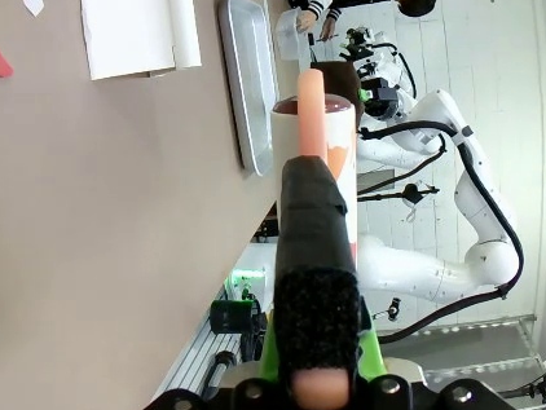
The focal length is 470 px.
In camera coordinates, point x=494, y=356 has a depth of three hundred seventy-five centimetres.
In camera coordinates, point x=494, y=124 has a depth of three hundred sixty-three centimetres.
In camera coordinates, point x=480, y=57 has a depth of three hundred fifty centimetres.
In camera coordinates, point x=153, y=179 has a depth of fifty-three centimetres.
In camera coordinates, point x=545, y=285 has a depth of three hundred seventy centimetres.
